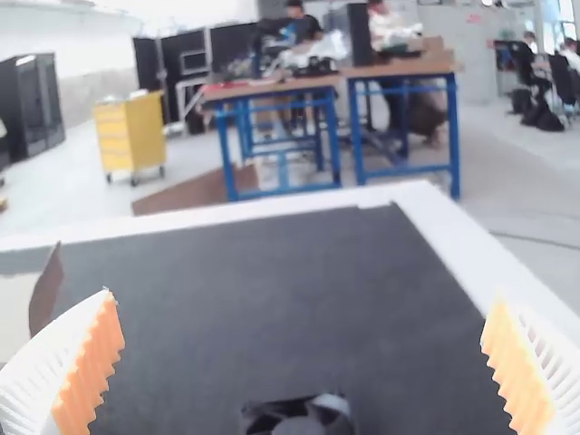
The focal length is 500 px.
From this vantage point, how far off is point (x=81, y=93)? 713.8 cm.
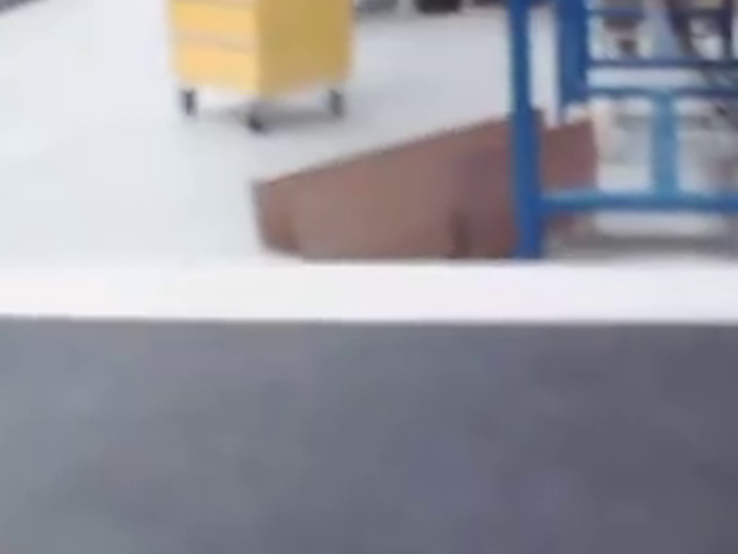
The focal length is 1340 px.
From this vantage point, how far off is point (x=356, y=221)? 312.1 cm.
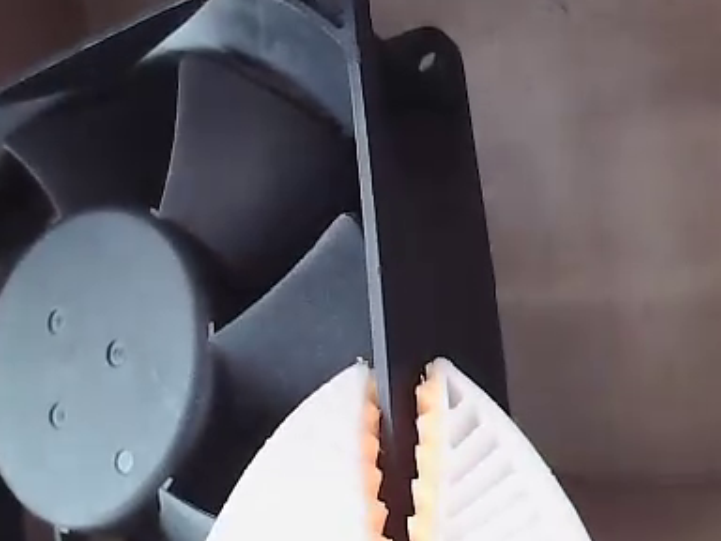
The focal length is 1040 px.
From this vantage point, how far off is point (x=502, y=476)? 11.9 cm.
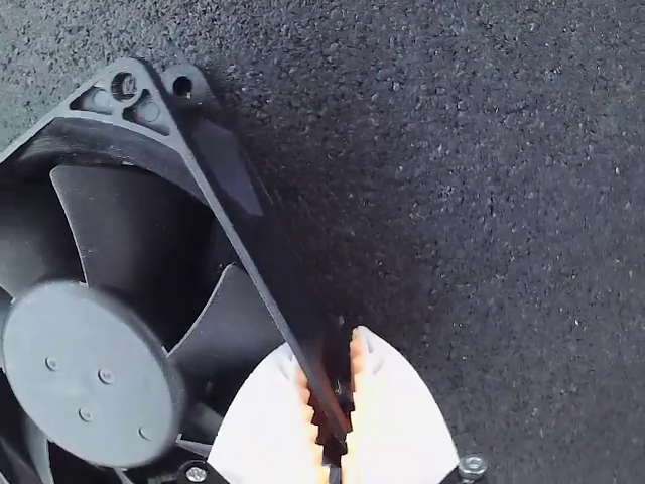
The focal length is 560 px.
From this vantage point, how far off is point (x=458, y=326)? 12.0 cm.
